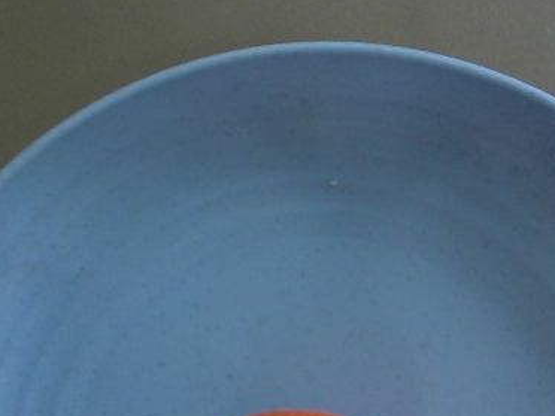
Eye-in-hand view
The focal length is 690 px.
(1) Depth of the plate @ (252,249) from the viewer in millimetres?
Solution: 191
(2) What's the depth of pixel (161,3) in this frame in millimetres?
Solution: 199
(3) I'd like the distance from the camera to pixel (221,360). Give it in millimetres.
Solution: 189
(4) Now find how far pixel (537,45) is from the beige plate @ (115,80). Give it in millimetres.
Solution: not in the image
